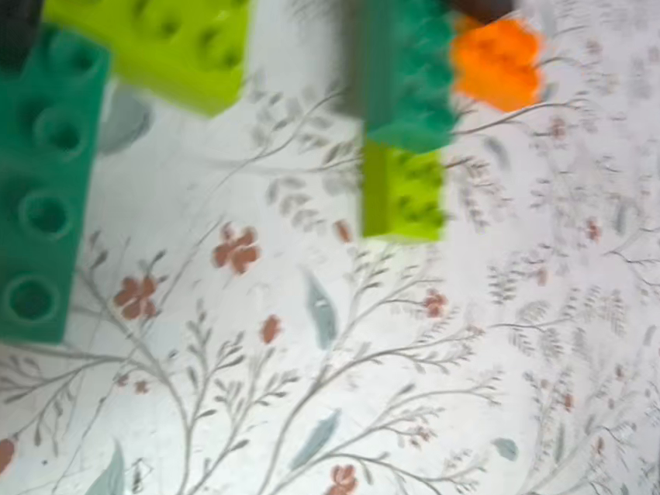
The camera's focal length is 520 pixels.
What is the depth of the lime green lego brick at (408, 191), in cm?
22.0
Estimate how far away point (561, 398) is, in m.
0.325
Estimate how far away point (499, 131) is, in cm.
28.7
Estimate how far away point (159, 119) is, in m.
0.159
